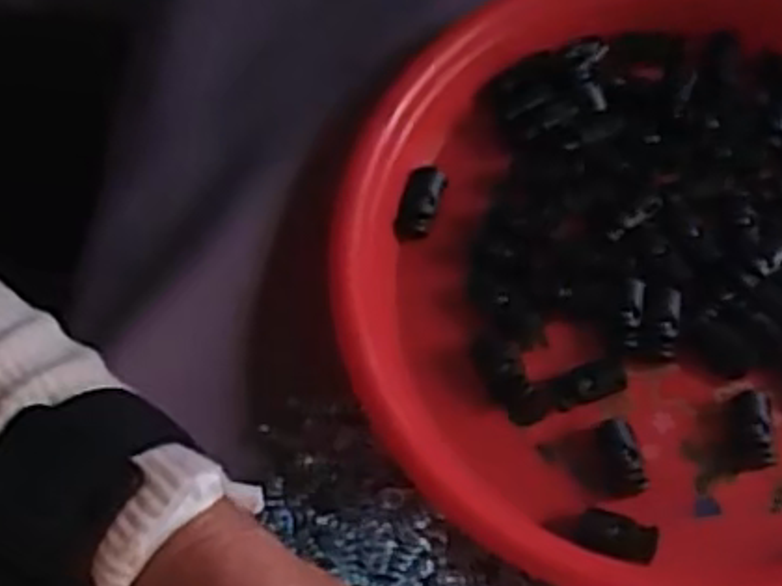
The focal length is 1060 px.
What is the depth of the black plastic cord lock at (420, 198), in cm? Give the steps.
Opposite edges: (433, 165), (406, 241)
Actual size ≈ 3.1 cm
Size in pixels = √((433 − 406)² + (241 − 165)²) = 81 px
Depth = focal length × actual size ÷ size in pixels = 1060 × 3.1 ÷ 81 = 40.6 cm
